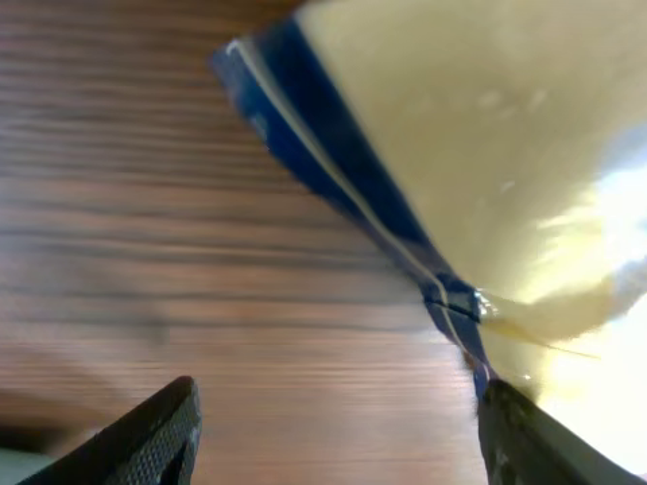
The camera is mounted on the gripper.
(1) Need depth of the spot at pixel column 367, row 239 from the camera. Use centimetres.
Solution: approx. 8.9cm
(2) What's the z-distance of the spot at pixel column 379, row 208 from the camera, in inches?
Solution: approx. 3.0in
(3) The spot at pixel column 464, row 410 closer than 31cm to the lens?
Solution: yep
